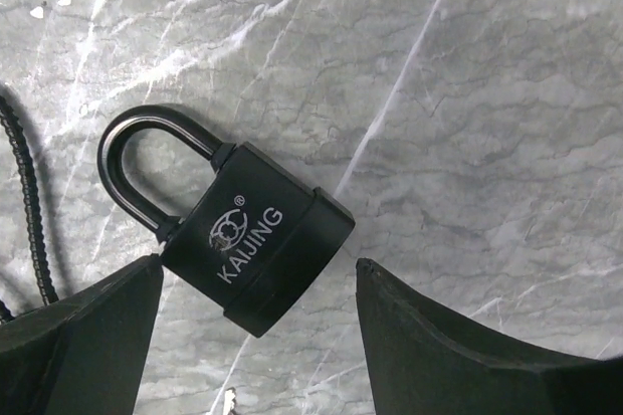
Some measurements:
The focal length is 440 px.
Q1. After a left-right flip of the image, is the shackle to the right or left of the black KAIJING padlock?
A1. Right

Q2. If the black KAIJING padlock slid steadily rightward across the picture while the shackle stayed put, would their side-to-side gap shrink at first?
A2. No

